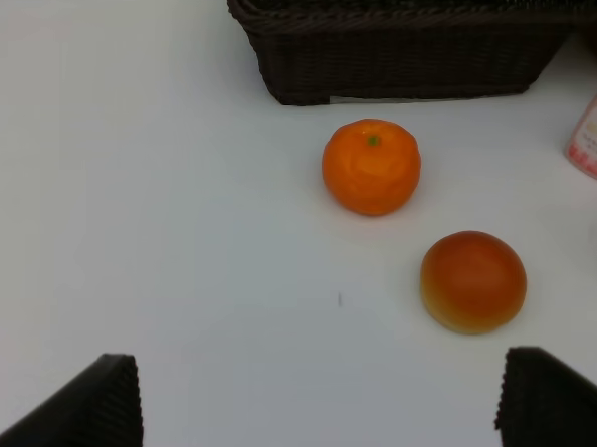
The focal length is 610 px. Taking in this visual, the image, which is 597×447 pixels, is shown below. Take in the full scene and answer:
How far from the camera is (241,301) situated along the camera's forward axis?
1.285 feet

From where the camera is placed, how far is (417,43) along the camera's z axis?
0.447 metres

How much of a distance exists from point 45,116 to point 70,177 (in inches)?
2.81

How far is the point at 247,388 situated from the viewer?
1.173 feet

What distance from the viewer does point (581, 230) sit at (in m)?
0.429

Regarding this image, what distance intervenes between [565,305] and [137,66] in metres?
0.386

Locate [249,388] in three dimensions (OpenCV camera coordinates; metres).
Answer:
(-0.028, 0.096, 0.358)

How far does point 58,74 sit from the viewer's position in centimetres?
51.9

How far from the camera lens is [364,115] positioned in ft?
1.634

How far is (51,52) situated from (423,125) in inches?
12.81

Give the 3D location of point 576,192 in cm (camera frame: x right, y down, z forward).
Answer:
(20.4, -2.3, 45.1)

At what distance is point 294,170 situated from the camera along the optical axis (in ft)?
1.510

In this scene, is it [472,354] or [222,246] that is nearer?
[472,354]

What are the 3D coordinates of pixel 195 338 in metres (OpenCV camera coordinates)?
(-0.063, 0.070, 0.376)

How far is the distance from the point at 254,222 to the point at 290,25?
139 mm

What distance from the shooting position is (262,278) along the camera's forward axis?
1.320 feet

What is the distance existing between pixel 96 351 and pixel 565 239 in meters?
0.317

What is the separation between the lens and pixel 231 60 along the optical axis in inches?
21.06

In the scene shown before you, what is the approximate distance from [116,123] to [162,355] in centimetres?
20.7

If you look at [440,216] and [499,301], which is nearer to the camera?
[499,301]
